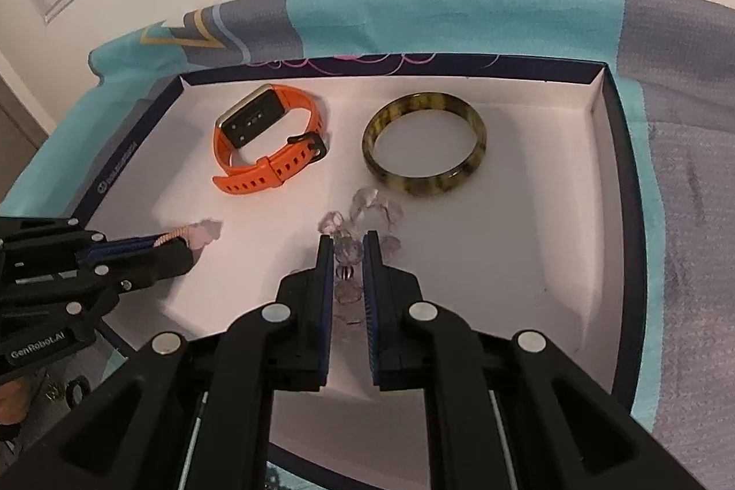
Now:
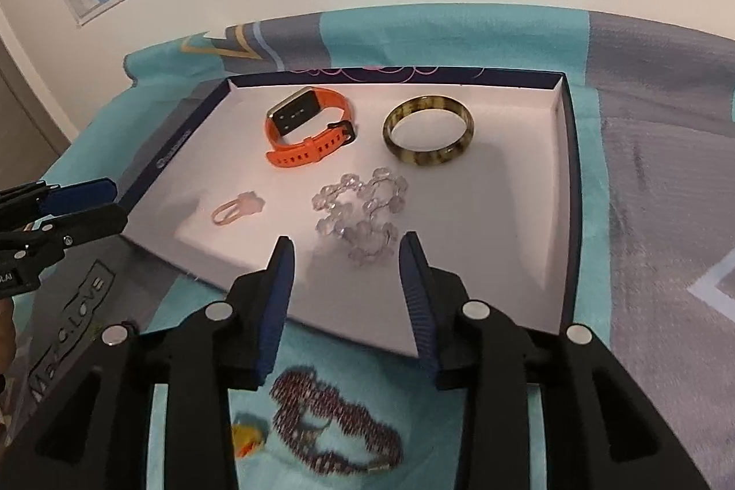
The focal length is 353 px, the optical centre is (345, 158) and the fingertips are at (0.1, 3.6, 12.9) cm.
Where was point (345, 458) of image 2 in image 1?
out of view
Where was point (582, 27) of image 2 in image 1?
[614, 1]
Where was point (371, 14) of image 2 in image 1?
out of view
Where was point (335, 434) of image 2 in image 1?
out of view
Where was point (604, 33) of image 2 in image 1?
[638, 9]
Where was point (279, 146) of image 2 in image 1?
[229, 168]
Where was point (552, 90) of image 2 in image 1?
[589, 84]
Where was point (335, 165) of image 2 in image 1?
[302, 191]
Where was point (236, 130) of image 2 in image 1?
[188, 142]
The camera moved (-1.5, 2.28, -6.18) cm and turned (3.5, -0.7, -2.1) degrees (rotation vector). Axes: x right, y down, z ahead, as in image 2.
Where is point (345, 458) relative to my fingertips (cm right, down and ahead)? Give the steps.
Same point in image 1: out of view, so can't triangulate
Depth by eye ~ 11.2 cm
Right of the camera ~ 0.0 cm
Down from the camera ~ 13.0 cm
Offset = (right, down, depth) - fingertips = (0.0, 13.0, 11.2) - (0.1, 3.6, 12.9) = (-0.1, 9.4, -1.7) cm
If I closed now, would that point be between the fingertips? no
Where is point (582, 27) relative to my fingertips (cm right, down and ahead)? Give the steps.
Same point in image 1: (614, 1)
Lens distortion: too large to triangulate
Depth by eye ~ 22.5 cm
Right of the camera ~ 19.3 cm
Down from the camera ~ -10.7 cm
Offset = (right, down, depth) - fingertips = (19.3, -10.7, 22.5) - (0.1, 3.6, 12.9) = (19.2, -14.3, 9.6) cm
If I closed now, would that point be between the fingertips? no
